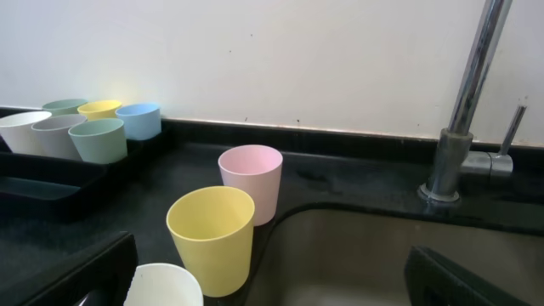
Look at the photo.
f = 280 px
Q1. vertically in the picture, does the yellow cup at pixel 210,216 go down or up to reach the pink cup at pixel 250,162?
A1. Up

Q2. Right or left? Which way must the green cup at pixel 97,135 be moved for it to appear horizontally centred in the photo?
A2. Right

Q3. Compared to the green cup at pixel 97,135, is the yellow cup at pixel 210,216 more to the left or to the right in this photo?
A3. Right

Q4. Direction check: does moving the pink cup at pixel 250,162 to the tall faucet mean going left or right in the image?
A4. Right

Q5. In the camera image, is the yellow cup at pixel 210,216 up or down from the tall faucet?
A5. Down

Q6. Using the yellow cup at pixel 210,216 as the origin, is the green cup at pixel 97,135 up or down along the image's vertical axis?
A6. Up

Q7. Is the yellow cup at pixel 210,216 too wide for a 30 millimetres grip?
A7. Yes

